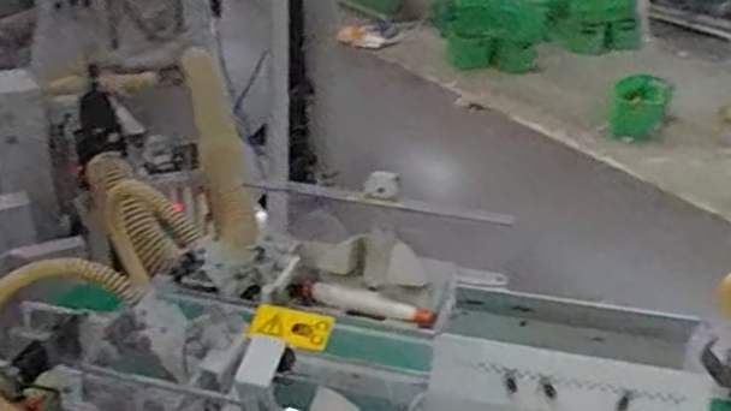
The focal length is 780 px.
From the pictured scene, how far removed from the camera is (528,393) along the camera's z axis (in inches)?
34.34

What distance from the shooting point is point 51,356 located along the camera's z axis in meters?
1.045

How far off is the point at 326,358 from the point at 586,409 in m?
0.313

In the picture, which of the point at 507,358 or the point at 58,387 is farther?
the point at 58,387

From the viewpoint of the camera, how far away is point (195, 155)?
2.057m

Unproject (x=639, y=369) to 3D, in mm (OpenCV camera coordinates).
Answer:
(300, 180, 852)

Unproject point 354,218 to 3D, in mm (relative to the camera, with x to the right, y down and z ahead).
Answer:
(-18, 20, 1221)

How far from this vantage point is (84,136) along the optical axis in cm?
190.2

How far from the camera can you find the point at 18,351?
3.498ft

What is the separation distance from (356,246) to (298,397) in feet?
1.175

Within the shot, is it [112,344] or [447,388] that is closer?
[447,388]

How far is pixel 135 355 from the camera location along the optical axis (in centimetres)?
97.8

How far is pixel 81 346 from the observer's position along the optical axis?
3.421ft

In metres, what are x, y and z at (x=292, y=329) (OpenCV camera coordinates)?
(-0.078, 0.133, 0.832)

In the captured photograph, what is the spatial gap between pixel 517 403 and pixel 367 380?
0.196 m

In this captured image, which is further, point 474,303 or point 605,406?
point 474,303

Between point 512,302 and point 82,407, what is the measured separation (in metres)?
0.568

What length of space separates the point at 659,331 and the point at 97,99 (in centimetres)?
128.8

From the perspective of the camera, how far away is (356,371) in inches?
38.26

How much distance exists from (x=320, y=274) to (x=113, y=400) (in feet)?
1.203

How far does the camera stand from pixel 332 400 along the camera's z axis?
2.894 ft
